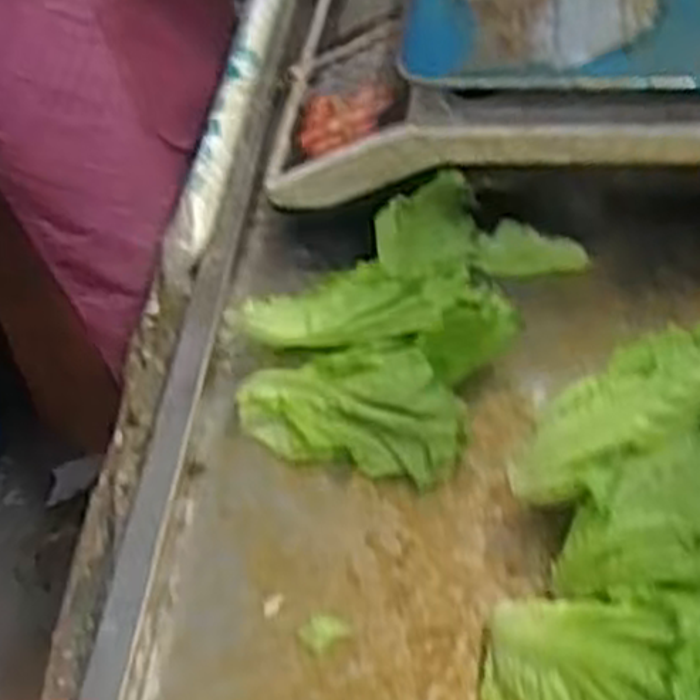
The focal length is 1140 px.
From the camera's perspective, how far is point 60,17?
36.95 inches

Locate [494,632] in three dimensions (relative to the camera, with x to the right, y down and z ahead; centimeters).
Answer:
(6.2, 12.1, 48.7)

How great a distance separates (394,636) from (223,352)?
204 mm

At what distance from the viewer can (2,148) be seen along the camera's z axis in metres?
1.004

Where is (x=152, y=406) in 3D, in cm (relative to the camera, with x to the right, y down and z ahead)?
(-11.2, 3.2, 65.5)

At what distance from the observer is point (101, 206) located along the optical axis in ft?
3.395

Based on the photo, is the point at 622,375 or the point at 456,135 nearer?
the point at 622,375

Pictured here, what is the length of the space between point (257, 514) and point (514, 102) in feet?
0.891

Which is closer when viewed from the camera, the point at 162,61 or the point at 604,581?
the point at 604,581

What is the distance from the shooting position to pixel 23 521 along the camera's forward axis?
60.59 inches

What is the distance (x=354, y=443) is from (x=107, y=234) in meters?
0.536

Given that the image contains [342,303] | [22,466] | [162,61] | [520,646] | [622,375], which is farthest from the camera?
[22,466]

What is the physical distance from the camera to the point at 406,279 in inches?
25.11

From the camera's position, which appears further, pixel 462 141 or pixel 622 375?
pixel 462 141

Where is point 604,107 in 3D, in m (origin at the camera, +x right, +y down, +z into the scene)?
(0.143, -0.137, 0.634)

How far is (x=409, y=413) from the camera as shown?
57.3 cm

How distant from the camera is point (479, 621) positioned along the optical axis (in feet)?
1.688

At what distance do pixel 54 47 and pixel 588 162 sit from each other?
503 millimetres

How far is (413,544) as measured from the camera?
544 millimetres

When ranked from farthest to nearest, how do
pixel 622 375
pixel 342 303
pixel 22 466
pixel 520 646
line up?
pixel 22 466 → pixel 342 303 → pixel 622 375 → pixel 520 646

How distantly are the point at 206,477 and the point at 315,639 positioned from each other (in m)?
0.117

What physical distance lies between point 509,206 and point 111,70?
0.458 metres

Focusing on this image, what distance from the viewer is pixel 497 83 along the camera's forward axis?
630 mm
